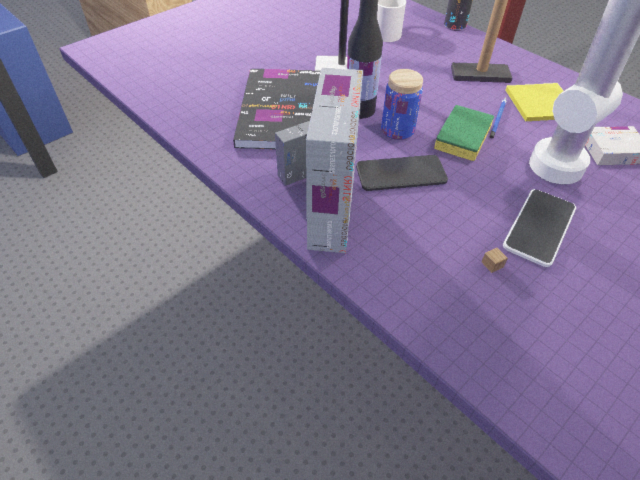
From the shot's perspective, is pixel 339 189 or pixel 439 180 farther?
pixel 439 180

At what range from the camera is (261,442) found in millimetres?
1254

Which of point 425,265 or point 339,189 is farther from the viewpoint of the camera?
point 425,265

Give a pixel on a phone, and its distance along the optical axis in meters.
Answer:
(401, 172), 0.829 meters

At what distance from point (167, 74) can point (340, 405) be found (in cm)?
91.0

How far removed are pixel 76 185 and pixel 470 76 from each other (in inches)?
58.26

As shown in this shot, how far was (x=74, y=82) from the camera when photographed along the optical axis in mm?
2305

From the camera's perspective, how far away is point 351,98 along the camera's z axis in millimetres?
632

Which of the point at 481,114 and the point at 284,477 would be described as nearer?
the point at 481,114

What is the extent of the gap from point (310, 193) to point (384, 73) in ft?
1.70

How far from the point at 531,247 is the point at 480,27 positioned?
7.773 ft

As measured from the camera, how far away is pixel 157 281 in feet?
5.17

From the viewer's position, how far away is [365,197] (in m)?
0.80

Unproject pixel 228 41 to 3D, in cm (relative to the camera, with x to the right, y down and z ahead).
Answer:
(-20.6, -44.7, 112.3)

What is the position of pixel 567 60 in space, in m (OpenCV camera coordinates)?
(1.238, -0.898, 2.494)

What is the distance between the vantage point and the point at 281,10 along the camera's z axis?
1.23 metres

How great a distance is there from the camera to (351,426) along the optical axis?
1.28 m

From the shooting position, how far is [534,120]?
3.087 feet
